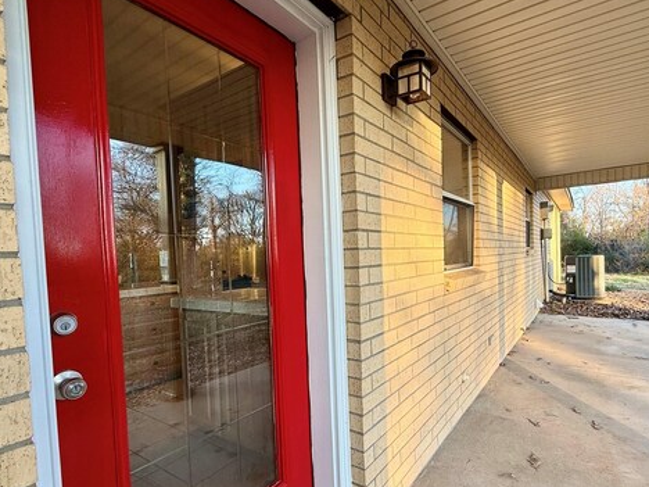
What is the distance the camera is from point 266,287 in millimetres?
1613

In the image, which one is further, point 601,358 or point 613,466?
point 601,358

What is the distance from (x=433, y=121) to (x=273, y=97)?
4.28ft

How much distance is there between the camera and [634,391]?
127 inches

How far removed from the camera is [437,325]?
97.7 inches

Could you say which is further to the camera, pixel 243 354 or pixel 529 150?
pixel 529 150

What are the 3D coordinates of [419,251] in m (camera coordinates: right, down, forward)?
(0.59, 0.06, 2.24)

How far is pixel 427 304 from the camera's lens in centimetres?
233

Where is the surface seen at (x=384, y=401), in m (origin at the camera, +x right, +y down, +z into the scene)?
(0.31, 0.80, 1.83)

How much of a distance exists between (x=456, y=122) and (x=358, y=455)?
265 centimetres

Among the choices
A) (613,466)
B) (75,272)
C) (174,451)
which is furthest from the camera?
(613,466)

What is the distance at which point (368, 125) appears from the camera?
5.89 ft

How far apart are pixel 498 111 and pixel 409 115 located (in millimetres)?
2189

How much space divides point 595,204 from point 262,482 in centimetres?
2178

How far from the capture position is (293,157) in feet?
5.66

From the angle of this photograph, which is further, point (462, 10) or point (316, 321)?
point (462, 10)

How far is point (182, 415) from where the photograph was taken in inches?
52.5

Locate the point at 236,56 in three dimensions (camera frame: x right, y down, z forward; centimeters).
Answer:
(-33, -72, 156)

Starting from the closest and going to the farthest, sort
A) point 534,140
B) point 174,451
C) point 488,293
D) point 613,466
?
point 174,451, point 613,466, point 488,293, point 534,140

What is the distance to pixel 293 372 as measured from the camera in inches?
66.3

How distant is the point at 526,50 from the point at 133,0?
98.7 inches

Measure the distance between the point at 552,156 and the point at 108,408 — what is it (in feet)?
21.3

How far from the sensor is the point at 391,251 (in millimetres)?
1921
